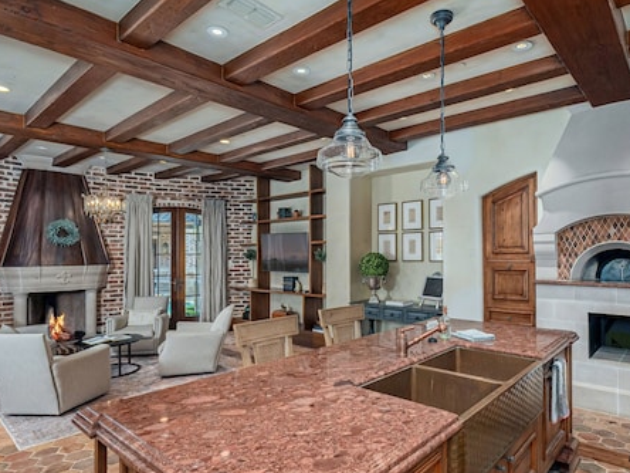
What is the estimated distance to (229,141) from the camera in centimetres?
543

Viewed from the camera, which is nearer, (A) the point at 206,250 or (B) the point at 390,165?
(B) the point at 390,165

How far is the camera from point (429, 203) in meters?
5.47

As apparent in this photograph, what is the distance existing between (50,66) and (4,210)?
147 inches

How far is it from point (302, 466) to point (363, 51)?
9.01ft

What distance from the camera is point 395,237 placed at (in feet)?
19.1

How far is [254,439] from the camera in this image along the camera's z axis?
1.24m

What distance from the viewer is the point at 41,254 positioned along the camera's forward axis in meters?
6.15

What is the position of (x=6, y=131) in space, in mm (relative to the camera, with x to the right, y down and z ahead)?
(-3031, -1028, 4468)

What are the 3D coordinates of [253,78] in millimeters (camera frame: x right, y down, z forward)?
(-442, -1170, 3189)

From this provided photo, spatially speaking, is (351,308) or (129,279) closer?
(351,308)

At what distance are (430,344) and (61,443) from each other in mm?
2950

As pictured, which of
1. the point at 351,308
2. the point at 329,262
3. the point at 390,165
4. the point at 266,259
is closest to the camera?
the point at 351,308

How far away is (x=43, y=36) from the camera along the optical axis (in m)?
2.58

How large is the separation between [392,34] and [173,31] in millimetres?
1400

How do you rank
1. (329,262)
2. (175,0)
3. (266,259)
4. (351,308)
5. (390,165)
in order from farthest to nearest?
(266,259)
(329,262)
(390,165)
(351,308)
(175,0)

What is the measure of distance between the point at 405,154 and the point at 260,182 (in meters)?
3.42

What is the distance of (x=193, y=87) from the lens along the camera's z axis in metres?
3.22

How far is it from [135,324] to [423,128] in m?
4.81

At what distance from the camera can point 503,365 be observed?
7.43 ft

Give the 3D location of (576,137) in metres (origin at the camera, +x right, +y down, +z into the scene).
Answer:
(2.43, -0.92, 3.61)

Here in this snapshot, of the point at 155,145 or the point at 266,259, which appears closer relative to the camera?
the point at 155,145

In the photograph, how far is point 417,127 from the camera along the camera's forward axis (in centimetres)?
463
